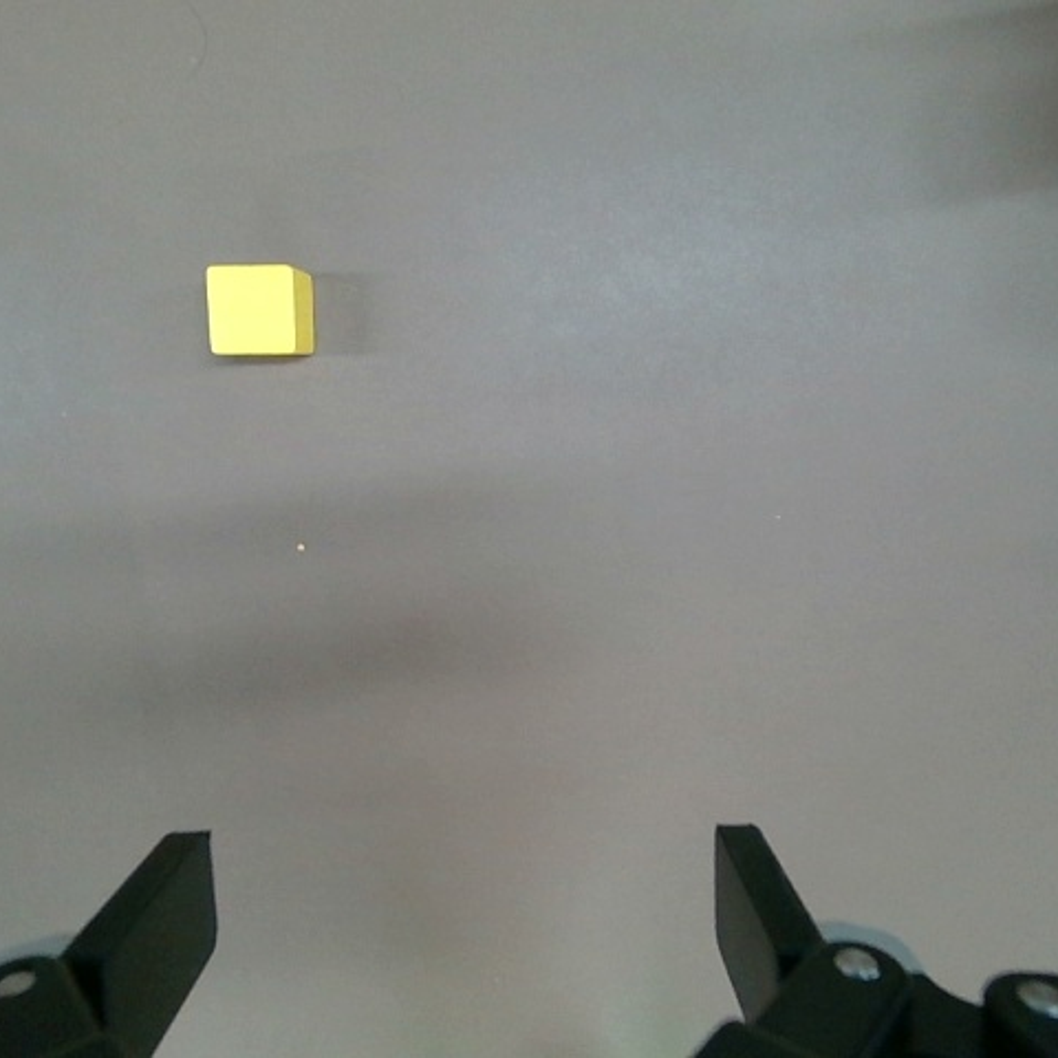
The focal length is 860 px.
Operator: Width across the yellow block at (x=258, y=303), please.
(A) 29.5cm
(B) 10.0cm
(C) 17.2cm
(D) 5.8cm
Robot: (D)
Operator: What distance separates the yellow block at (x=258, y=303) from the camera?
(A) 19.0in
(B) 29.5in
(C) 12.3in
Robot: (A)
